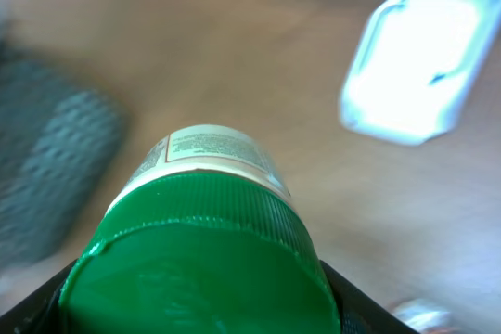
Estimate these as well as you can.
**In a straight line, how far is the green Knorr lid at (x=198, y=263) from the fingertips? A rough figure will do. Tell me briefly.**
Approximately 38 mm.

